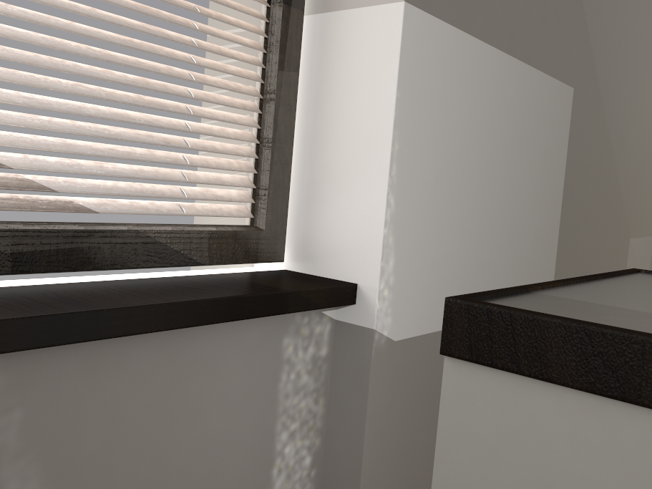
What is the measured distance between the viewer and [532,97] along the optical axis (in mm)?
1940

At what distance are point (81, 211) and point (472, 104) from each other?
1010mm

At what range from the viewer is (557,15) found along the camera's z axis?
79.4 inches

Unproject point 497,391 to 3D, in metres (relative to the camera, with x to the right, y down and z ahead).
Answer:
(0.15, 0.13, 0.55)

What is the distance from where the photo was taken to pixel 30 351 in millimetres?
933

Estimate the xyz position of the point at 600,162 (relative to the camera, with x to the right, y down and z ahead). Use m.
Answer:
(1.10, -0.33, 2.53)

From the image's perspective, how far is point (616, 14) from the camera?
2.47 m

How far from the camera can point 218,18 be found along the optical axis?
135 centimetres

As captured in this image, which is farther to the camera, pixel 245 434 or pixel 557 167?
pixel 557 167

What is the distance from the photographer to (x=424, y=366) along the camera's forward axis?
5.30 ft

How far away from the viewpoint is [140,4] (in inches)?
48.3

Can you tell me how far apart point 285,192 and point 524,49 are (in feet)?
2.88

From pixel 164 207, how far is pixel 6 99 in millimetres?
371

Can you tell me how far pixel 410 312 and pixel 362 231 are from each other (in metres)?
0.25

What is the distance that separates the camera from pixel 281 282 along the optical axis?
1371 millimetres

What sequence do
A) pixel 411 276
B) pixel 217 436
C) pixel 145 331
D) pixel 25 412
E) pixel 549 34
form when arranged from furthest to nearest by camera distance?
pixel 549 34
pixel 411 276
pixel 217 436
pixel 145 331
pixel 25 412

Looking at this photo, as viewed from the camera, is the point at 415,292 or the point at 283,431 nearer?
the point at 283,431

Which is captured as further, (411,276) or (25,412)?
(411,276)

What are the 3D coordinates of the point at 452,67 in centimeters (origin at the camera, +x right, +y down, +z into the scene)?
(31, -43, 155)

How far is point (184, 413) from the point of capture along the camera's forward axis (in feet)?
3.84

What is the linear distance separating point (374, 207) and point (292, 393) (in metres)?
0.45

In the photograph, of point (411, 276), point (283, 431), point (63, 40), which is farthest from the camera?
point (411, 276)

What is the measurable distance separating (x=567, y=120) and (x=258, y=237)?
1.29 metres
